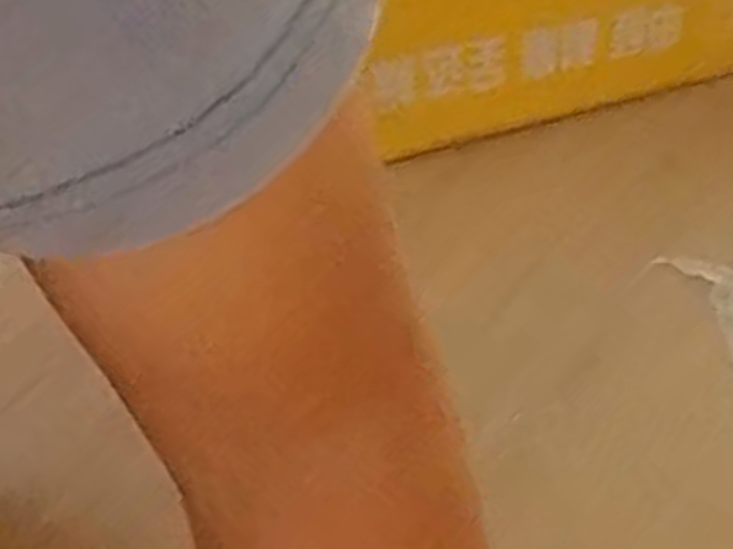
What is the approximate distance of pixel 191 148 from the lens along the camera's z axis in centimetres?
20.1

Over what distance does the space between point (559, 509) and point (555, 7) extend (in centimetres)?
37.1

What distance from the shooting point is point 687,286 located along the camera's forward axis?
2.111 feet

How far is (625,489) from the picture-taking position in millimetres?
626

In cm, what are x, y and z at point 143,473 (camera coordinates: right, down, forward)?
(-11.6, 10.6, 55.1)

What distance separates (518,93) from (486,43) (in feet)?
0.191

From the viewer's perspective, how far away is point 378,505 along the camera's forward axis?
276 millimetres

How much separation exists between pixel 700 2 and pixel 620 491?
41.1 cm

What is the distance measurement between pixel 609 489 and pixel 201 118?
509 millimetres

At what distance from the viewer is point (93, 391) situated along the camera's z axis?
0.570m

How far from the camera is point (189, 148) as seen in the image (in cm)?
20.1

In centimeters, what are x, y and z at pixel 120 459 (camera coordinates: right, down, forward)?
(-12.8, 9.9, 55.7)

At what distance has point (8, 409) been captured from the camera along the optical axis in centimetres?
56.7

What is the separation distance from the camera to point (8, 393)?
569mm

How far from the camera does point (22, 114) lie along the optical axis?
18.2 cm

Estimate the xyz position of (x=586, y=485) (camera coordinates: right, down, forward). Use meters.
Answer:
(0.147, 0.143, 0.655)

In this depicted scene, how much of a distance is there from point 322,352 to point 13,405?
0.353 metres
